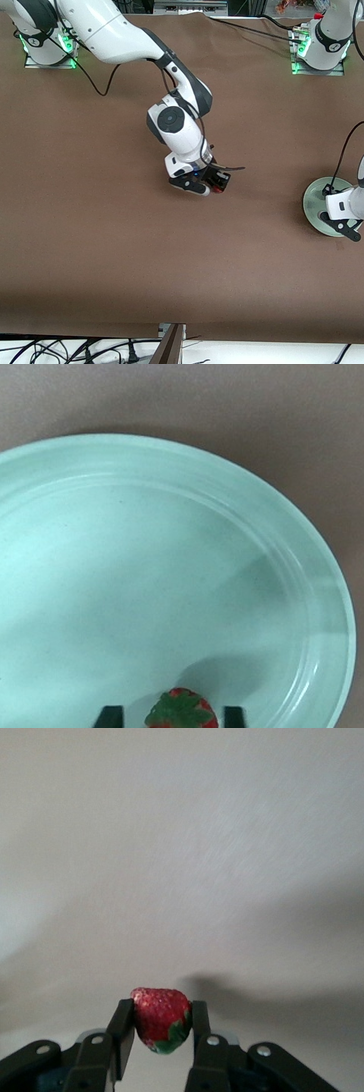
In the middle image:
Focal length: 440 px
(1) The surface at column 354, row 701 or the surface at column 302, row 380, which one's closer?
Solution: surface at column 302, row 380
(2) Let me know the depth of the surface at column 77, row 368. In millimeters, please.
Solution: 165
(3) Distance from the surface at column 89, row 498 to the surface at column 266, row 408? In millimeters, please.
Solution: 77
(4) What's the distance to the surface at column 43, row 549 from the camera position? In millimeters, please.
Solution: 180
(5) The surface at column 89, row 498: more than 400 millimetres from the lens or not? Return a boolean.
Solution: false
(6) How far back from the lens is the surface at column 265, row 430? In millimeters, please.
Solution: 176
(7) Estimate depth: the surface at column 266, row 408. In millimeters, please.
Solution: 174
